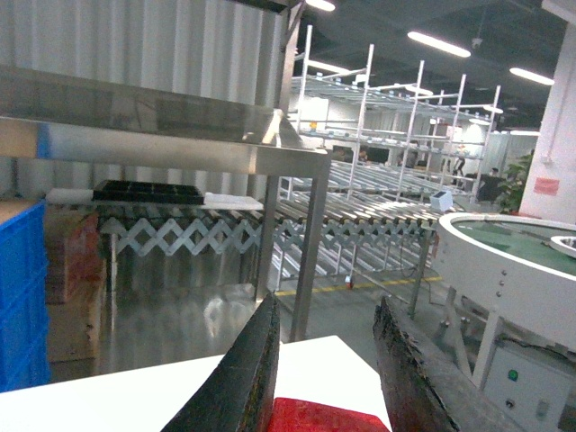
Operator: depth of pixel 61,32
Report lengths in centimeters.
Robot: approximately 179.3 centimeters
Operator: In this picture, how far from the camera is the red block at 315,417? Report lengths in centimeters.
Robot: approximately 8.8 centimeters
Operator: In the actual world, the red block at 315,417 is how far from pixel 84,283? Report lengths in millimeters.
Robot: approximately 1220 millimeters
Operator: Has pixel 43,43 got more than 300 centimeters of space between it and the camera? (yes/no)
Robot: no
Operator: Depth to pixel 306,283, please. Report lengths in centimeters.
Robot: approximately 115.4 centimeters
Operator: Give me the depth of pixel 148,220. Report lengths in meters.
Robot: approximately 1.527 meters
